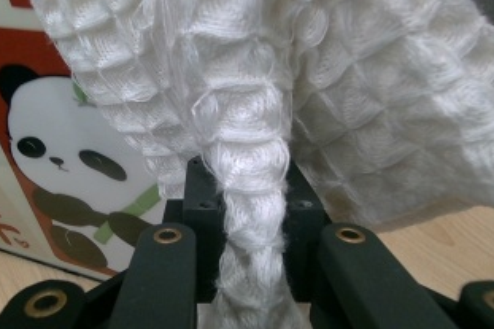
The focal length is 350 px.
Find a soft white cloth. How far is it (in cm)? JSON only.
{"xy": [348, 70], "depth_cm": 7.5}
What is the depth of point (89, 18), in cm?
7.8
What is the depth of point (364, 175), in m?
0.090
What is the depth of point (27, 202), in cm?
19.1
